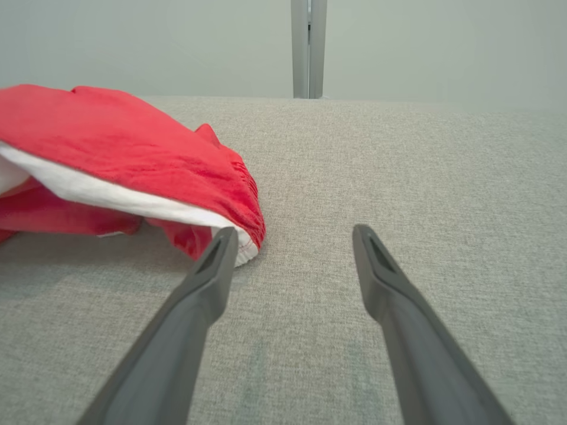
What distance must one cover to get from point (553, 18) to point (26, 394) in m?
0.903

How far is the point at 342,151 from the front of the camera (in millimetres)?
264

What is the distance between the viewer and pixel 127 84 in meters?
0.712

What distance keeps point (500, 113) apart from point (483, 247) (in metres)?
0.237

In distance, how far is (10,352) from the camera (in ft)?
0.480

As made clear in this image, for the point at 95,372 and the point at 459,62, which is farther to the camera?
the point at 459,62

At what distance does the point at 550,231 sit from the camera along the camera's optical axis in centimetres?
19.4

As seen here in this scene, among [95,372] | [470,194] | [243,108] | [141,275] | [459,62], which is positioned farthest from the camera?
[459,62]

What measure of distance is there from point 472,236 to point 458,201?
1.35 inches

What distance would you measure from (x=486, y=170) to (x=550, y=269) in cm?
10.1

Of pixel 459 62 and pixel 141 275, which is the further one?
pixel 459 62

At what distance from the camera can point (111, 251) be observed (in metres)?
0.189

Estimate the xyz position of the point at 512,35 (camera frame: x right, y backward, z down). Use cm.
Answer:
(46.9, -57.1, -36.2)

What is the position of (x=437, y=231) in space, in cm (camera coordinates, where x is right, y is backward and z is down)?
(10.3, -19.3, 1.2)

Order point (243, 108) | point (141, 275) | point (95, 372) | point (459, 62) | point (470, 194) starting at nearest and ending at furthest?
1. point (95, 372)
2. point (141, 275)
3. point (470, 194)
4. point (243, 108)
5. point (459, 62)

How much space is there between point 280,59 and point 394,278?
2.241 feet

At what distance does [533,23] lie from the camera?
0.552 m

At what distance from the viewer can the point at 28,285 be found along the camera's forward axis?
0.174 m

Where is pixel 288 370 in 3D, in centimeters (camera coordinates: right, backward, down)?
(0.2, -13.7, 7.5)

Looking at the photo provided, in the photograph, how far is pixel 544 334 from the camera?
145 millimetres

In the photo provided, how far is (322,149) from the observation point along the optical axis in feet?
0.879

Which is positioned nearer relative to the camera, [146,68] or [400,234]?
[400,234]

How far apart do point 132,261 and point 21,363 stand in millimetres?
72
